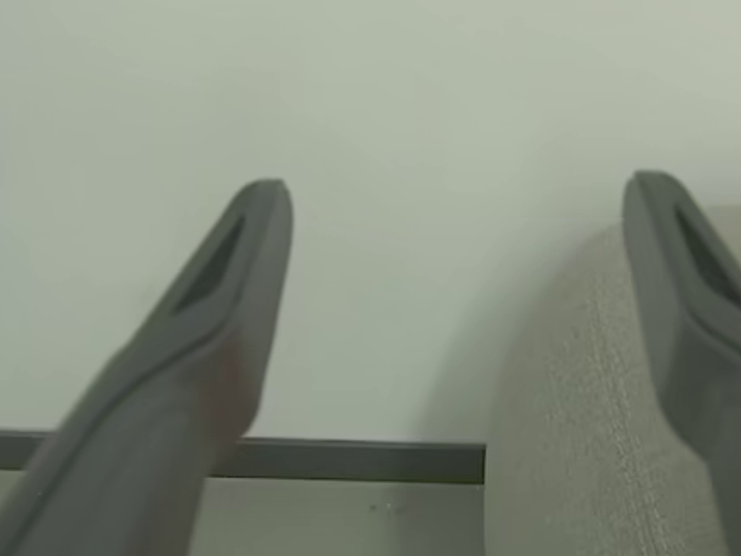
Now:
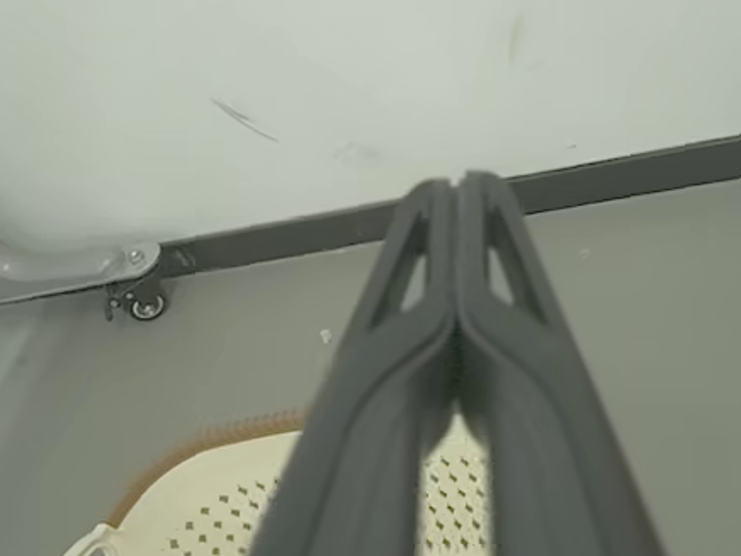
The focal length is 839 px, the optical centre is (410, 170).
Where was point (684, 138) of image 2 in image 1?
[310, 436]
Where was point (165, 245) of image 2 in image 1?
out of view
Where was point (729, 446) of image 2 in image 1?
out of view
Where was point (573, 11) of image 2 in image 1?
hidden
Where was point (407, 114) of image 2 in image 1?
[10, 347]
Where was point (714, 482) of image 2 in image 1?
out of view
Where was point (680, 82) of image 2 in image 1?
[316, 384]
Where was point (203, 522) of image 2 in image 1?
out of view
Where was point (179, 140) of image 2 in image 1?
out of view
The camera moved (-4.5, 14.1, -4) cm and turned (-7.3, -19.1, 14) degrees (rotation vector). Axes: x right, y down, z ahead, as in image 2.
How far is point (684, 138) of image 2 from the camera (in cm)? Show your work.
In image 1: (310, 436)
Lens distortion: small
Corrected for the turn = (310, 436) rotated by (7.3, 19.1, -14) degrees = (644, 310)
Disparity in y = 310 - 138 = 172 px
Pixels from centre = 310 - 170 = 140 px
Depth = (focal length · move down - pixels from centre · move ahead) / disparity = (839 · 14.1 - 140 · (-4)) / 172 = (11829.9 - (-560)) / 172 = 12389.9 / 172 = 72.0 cm
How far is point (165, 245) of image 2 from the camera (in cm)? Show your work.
In image 1: out of view, so can't triangulate
Estimated depth ≈ 90.1 cm
